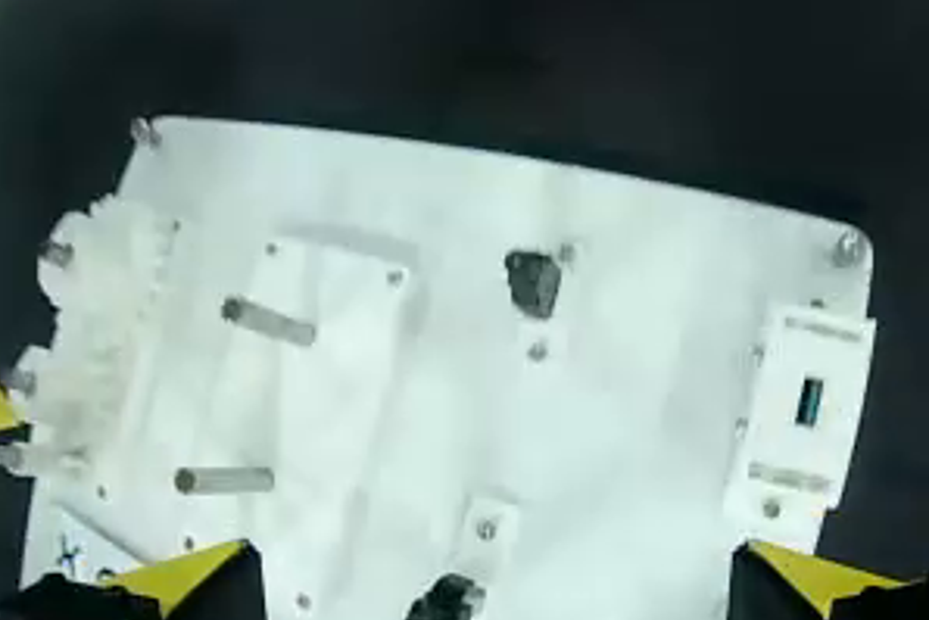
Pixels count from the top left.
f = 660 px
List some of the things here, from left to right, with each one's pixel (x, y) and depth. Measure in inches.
- metal peg: [188, 481]; 6.3 in
- metal peg: [238, 310]; 7.0 in

